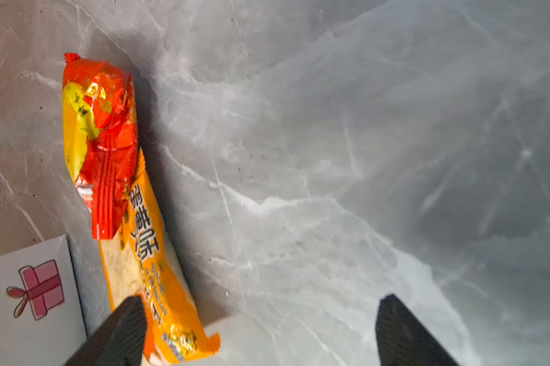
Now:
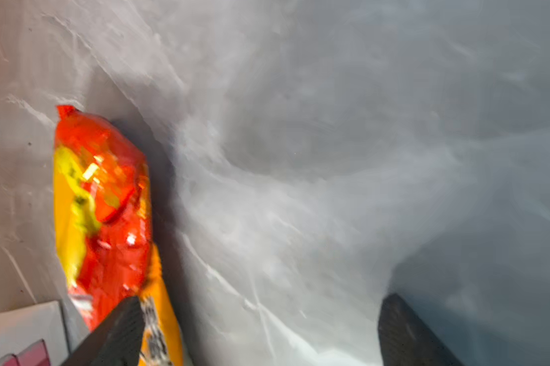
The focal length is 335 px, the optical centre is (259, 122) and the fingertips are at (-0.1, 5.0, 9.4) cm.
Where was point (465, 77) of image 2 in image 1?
out of view
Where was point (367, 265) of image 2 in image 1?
[287, 128]
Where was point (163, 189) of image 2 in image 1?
[148, 114]
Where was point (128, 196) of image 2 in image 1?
[119, 103]
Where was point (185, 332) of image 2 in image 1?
[167, 224]
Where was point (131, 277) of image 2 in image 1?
[123, 171]
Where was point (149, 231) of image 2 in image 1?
[136, 137]
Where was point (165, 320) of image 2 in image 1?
[149, 202]
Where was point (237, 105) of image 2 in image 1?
[199, 35]
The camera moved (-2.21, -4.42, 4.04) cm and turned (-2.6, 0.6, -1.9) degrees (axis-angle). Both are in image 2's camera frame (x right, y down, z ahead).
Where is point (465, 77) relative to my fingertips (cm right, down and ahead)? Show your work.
Same point in image 1: out of view, so can't triangulate
Depth ≈ 8.5 cm
Right of the camera = (x − centre x) × depth / focal length = (465 − 259) × 8.5 / 335 = 5.2 cm
Down from the camera = (y − centre y) × depth / focal length = (77 − 122) × 8.5 / 335 = -1.1 cm
Offset = (right, down, depth) − fingertips = (5.2, -1.1, 8.5) − (-0.1, 5.0, 9.4) = (5.3, -6.1, -0.9) cm
Between the fingers? no
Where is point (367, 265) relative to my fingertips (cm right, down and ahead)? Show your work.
Same point in image 1: (287, 128)
Lens distortion: small
With the camera's turn undone = (287, 128) rotated by (2.6, -0.6, 1.9) degrees = (284, 114)
Parallax in y = 114 − 265 = -151 px
Pixels from centre = 114 − 122 = -8 px
Depth = (focal length × move down − pixels from centre × move ahead) / parallax = (335 × (-4.42) − (-8) × 4.04) / (-151) = (-1480.7 − (-32.32)) / (-151) = -1448.38 / (-151) = 9.6 cm
Right of the camera ≈ 3.1 cm
Down from the camera ≈ 3.8 cm
Offset = (right, down, depth) − fingertips = (3.1, 3.8, 9.6) − (-0.1, 5.0, 9.4) = (3.2, -1.2, 0.2) cm
Between the fingers? maybe
